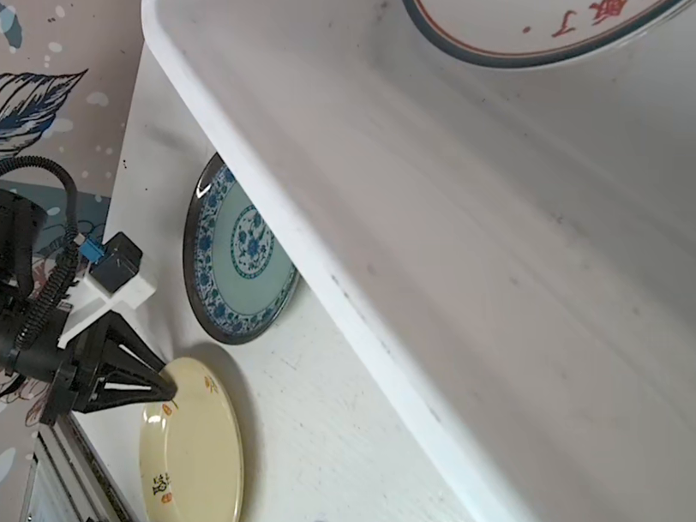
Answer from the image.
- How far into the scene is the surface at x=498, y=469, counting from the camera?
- 14.5 centimeters
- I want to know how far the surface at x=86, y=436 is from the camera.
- 64.6 centimeters
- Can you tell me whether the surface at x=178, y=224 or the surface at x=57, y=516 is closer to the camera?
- the surface at x=178, y=224
